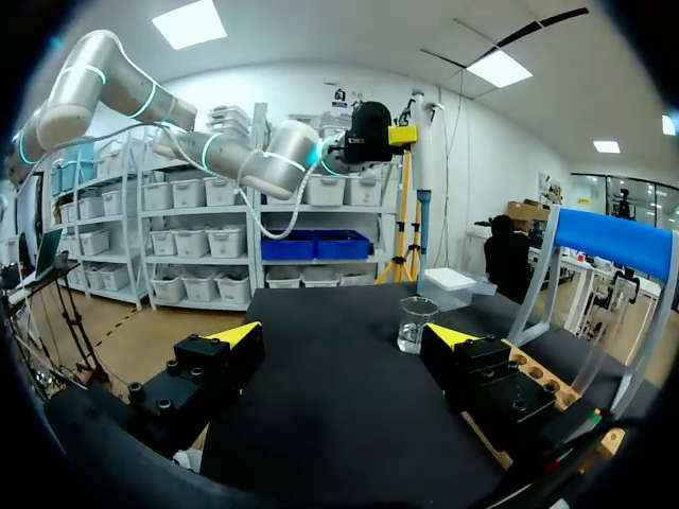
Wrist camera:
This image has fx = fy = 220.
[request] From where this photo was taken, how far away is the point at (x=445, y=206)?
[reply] ~2.41 metres
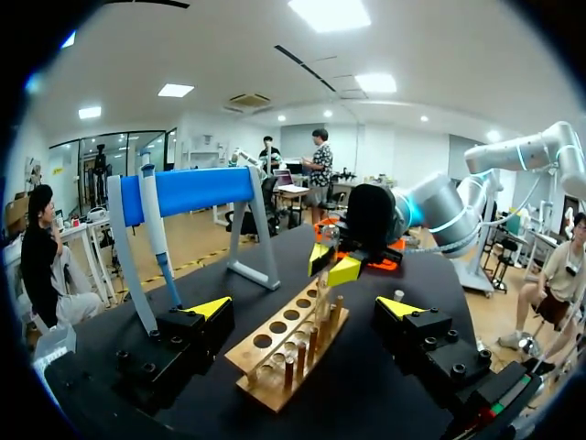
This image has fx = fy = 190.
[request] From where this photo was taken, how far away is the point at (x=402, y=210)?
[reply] ~0.34 metres
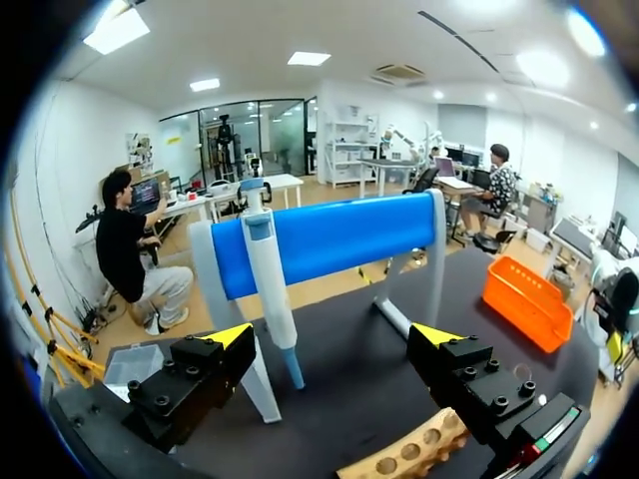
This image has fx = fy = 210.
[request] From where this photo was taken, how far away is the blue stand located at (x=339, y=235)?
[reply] ~0.21 metres
